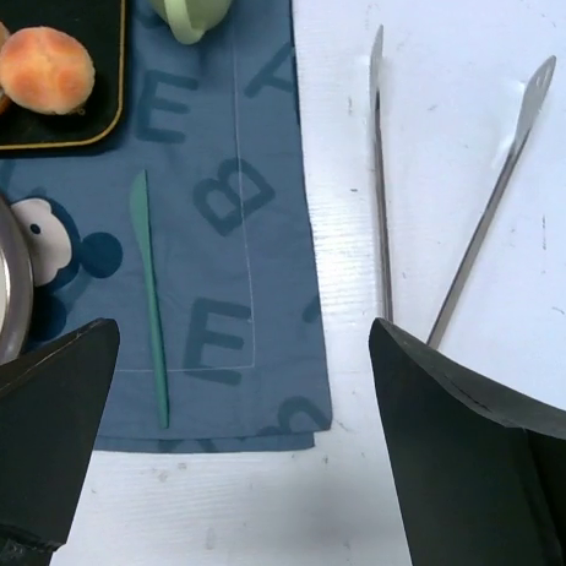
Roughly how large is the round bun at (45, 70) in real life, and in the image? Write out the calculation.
Actual size ≈ 6.6 cm
Edges: (1, 53), (91, 89)
Apparent size = √((91 - 1)² + (89 - 53)²) = 97 px
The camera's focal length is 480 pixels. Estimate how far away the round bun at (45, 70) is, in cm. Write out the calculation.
Distance = focal length · actual size / apparent size = 480 · 6.6 / 97 = 32.7 cm
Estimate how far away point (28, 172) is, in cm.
36.3
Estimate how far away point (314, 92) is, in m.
0.375
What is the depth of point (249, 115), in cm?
37.0
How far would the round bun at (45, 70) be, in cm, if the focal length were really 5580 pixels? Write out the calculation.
Distance = focal length · actual size / apparent size = 5580 · 6.6 / 97 = 379.7 cm
